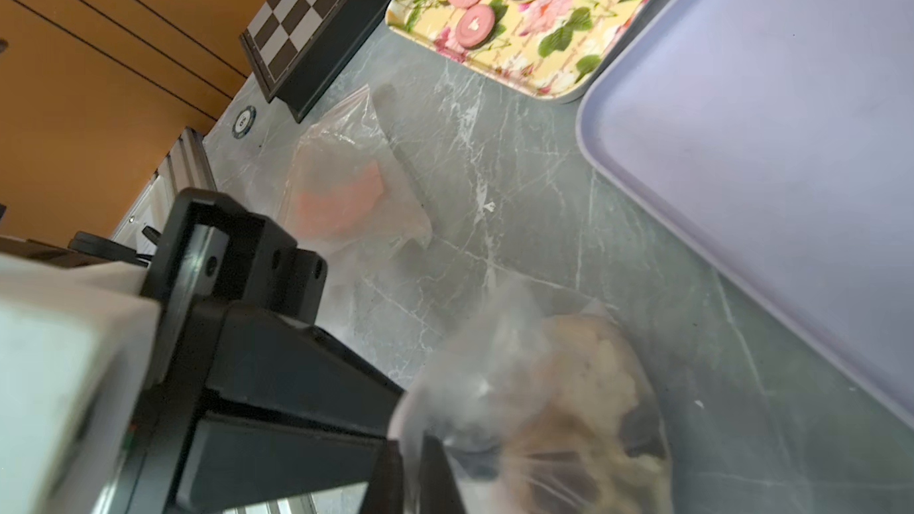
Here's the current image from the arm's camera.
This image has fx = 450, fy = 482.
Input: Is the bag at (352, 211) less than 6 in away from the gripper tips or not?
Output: no
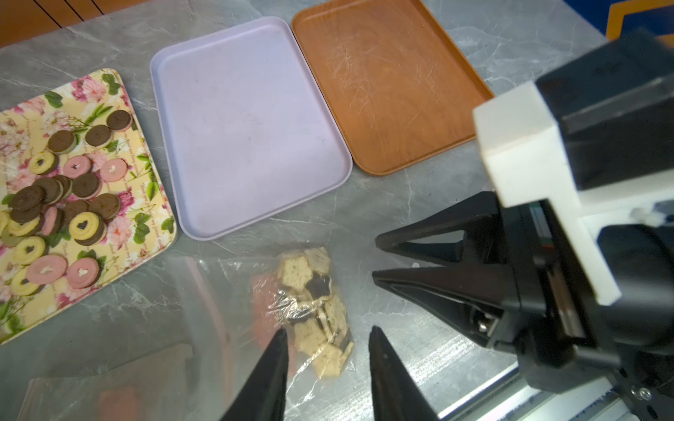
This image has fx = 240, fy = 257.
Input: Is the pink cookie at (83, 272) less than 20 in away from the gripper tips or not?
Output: yes
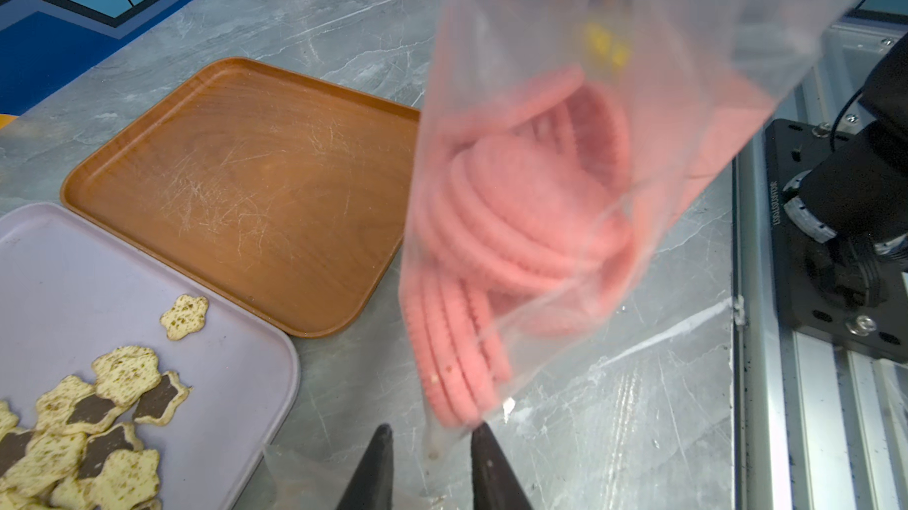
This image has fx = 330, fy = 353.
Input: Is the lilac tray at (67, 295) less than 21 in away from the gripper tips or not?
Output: yes
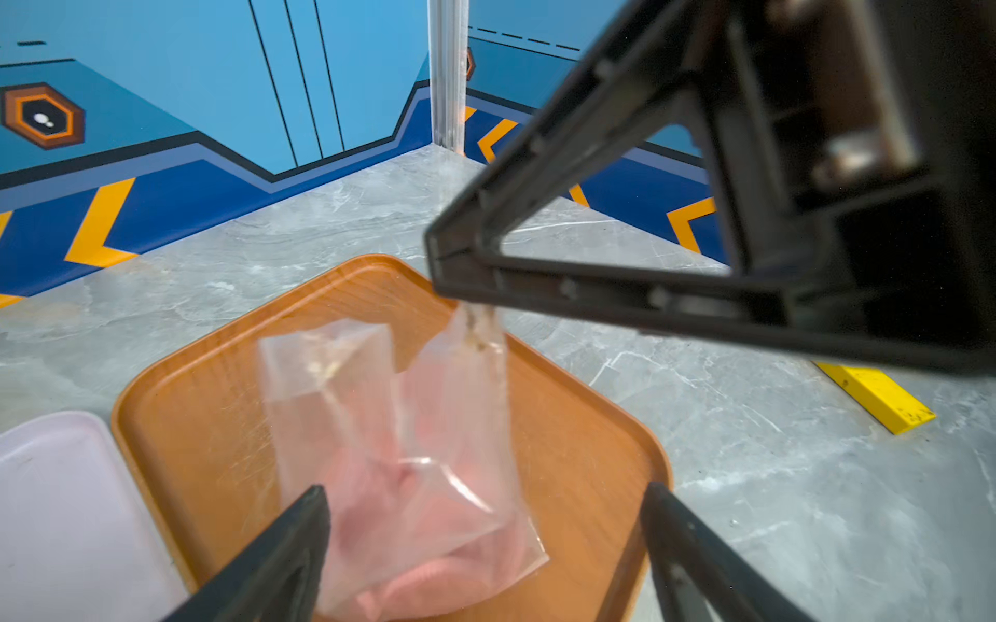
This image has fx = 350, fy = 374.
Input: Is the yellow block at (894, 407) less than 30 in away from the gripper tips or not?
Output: yes
